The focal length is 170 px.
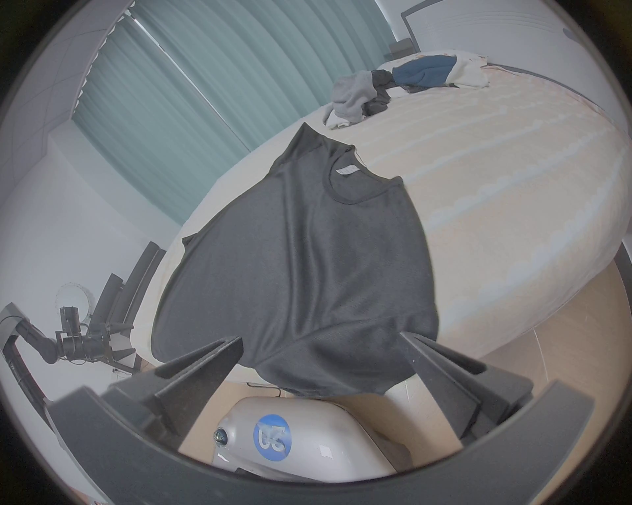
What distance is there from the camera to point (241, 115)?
47.50 inches

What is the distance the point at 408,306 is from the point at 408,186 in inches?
5.44

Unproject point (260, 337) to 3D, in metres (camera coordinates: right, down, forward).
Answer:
(-0.056, 0.088, 0.161)

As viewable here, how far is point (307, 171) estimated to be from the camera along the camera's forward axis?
0.322 meters

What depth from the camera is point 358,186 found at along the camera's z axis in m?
0.215

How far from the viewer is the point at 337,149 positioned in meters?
0.312

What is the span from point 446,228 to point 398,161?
0.449ft

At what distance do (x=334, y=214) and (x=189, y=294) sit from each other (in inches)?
13.19

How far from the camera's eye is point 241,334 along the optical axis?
6.94 inches

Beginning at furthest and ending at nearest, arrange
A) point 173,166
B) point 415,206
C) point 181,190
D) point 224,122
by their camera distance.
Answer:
point 181,190, point 173,166, point 224,122, point 415,206

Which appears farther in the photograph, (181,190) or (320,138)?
(181,190)

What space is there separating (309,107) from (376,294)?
5.583 ft

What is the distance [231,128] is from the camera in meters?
1.292

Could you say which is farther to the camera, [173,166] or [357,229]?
[173,166]

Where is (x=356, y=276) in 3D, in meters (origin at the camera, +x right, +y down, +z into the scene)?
(0.036, 0.021, 0.142)

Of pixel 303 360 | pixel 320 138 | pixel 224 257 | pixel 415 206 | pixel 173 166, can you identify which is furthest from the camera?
pixel 173 166

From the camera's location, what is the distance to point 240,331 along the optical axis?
7.10 inches

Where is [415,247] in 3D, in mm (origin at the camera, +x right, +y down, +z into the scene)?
(83, -4, 128)

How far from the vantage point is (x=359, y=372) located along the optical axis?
0.112 m

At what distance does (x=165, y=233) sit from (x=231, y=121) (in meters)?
1.811

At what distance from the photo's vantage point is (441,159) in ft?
0.549

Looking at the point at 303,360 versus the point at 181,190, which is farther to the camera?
the point at 181,190

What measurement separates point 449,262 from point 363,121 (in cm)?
44.1
